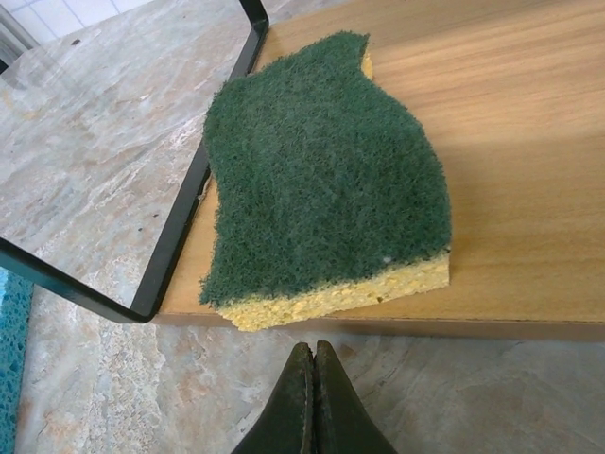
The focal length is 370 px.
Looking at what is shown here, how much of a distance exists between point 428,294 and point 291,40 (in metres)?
0.18

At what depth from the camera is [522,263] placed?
9.5 centimetres

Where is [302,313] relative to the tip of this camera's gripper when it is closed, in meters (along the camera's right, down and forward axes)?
(-0.003, -0.010, 0.010)

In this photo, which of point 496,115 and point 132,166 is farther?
point 132,166

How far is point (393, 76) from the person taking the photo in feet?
0.52

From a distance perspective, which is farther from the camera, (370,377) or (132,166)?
(132,166)

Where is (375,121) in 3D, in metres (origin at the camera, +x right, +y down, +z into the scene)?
(0.020, -0.031, 0.107)

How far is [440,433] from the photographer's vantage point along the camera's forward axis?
0.09m

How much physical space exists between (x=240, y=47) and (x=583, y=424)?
272 mm

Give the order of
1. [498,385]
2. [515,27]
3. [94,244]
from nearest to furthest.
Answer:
[498,385] → [515,27] → [94,244]

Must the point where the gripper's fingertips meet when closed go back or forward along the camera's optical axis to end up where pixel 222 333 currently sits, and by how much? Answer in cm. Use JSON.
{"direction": "forward", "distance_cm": 3.6}

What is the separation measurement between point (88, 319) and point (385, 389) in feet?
0.43

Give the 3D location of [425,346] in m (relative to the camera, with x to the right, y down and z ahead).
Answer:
(0.034, 0.033, 0.103)

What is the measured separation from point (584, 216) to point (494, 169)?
2.8 centimetres

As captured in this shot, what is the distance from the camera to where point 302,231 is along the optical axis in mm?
100

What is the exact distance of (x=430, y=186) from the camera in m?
0.09

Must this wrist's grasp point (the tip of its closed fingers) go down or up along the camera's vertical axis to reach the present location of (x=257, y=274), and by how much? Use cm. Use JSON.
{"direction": "up", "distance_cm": 2.2}

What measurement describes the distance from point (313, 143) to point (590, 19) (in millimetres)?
117

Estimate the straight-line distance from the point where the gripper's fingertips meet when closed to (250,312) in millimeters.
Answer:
22

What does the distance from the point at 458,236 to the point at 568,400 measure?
1.83 inches

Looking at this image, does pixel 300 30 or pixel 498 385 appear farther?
pixel 300 30

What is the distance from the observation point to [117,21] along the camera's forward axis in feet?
1.43

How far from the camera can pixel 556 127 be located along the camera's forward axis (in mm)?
114

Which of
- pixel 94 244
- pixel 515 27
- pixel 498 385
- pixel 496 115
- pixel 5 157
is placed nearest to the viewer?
pixel 498 385

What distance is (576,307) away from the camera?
0.09m

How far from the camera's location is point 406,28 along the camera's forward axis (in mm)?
177

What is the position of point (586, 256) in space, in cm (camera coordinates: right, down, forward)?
(6.9, 0.7, 9.0)
